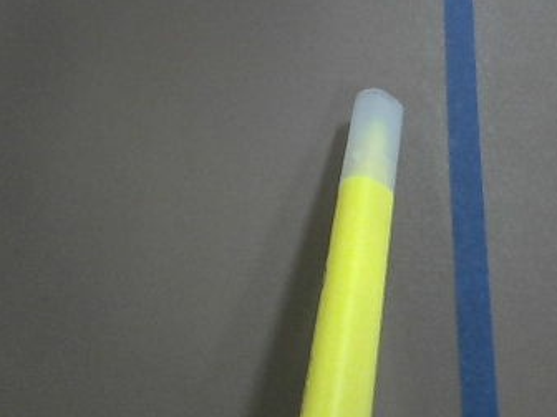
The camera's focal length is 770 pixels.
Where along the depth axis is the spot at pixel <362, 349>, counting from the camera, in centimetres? 17 centimetres, roughly.
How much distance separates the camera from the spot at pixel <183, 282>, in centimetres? Somewhere near 21 centimetres.
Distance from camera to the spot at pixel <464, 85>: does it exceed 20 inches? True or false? false
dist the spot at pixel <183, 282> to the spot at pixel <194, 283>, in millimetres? Just about 3 millimetres.
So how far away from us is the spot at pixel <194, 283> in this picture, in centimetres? 21 centimetres from the camera.
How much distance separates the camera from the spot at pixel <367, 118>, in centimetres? That's 23 centimetres.
